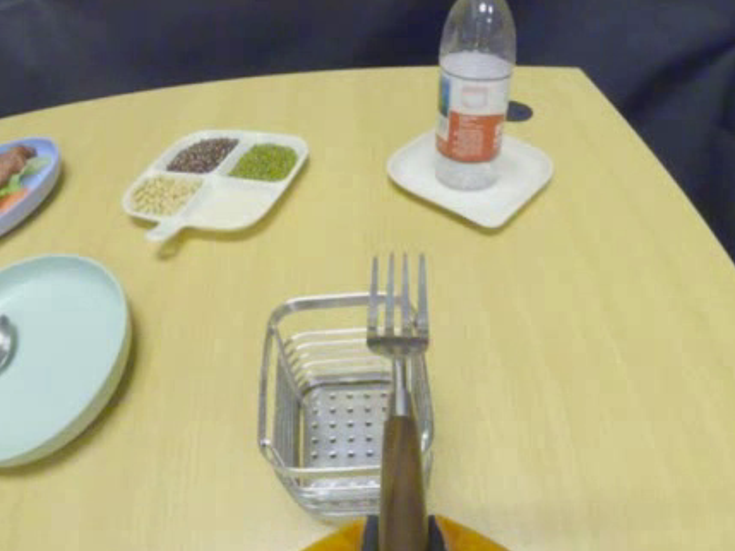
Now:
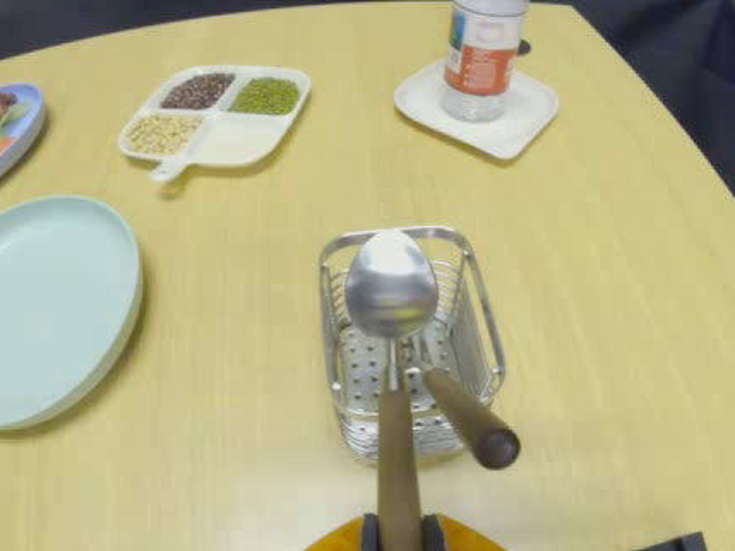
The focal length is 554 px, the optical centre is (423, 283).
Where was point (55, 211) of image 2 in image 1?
[57, 268]
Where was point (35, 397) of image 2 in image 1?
[23, 439]
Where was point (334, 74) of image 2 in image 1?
[333, 141]
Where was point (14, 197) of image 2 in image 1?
[23, 250]
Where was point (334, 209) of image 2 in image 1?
[319, 275]
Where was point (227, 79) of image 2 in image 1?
[230, 144]
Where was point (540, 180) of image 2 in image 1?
[527, 248]
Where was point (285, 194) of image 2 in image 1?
[272, 258]
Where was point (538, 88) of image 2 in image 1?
[533, 154]
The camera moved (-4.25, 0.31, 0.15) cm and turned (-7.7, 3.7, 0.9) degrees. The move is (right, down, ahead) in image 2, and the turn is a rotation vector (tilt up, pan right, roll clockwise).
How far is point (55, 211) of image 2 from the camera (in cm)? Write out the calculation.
Match in image 1: (57, 268)
Lens distortion: too large to triangulate
Estimated depth: about 37.6 cm
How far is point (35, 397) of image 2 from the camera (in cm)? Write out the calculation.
Match in image 1: (23, 439)
Lens distortion: too large to triangulate
Estimated depth: about 29.4 cm
